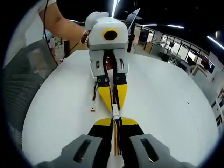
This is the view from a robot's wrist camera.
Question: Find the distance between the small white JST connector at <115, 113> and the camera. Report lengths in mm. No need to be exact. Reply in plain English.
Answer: Close to 128 mm.

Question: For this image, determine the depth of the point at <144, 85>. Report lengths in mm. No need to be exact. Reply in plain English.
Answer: It's 239 mm away.

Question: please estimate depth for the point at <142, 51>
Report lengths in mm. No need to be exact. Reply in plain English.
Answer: It's about 4156 mm away.

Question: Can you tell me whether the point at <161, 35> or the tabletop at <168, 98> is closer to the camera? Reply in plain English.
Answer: the tabletop at <168, 98>

